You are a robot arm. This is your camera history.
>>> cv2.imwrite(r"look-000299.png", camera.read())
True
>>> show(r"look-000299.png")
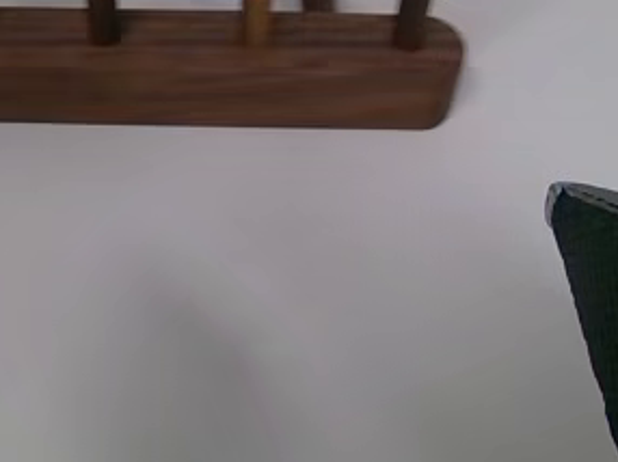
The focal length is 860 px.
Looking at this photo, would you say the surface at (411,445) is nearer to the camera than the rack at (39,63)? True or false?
True
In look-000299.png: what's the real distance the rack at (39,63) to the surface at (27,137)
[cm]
2
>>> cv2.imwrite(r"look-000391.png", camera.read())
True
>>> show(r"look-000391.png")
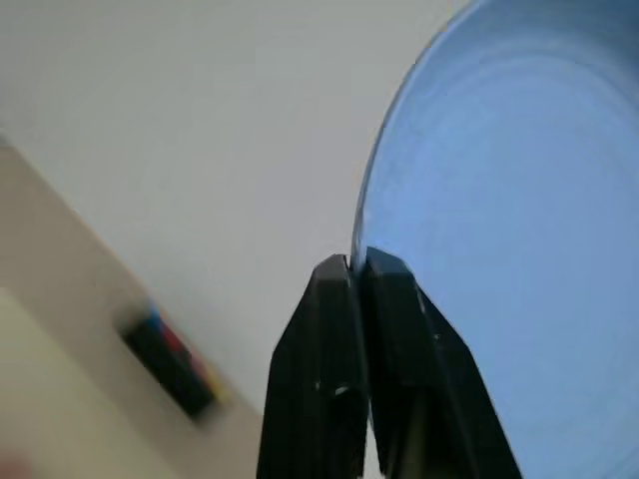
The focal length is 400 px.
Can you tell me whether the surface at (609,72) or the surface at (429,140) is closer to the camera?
surface at (429,140)
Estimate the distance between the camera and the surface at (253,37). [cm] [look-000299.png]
20
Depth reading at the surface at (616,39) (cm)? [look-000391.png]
14
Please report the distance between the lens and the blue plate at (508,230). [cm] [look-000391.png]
13
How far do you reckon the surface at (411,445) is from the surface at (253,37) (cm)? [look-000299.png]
10
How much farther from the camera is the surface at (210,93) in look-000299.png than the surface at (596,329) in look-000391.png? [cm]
7
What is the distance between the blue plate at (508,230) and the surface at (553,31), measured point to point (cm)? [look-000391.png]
7
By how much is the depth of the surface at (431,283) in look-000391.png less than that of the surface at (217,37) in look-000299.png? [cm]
9
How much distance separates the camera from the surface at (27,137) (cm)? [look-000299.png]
21
